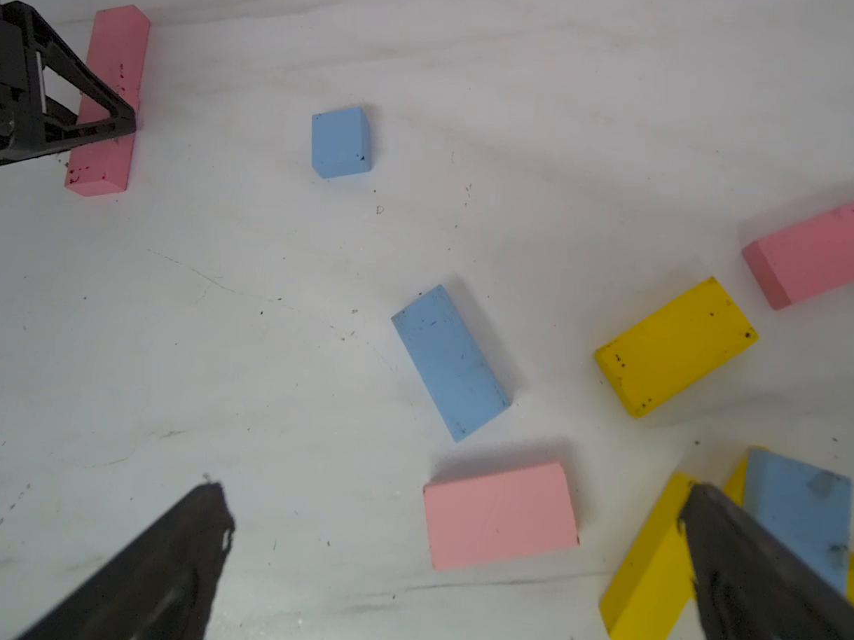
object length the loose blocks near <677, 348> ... 6.3 centimeters
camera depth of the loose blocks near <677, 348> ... 20.0 centimeters
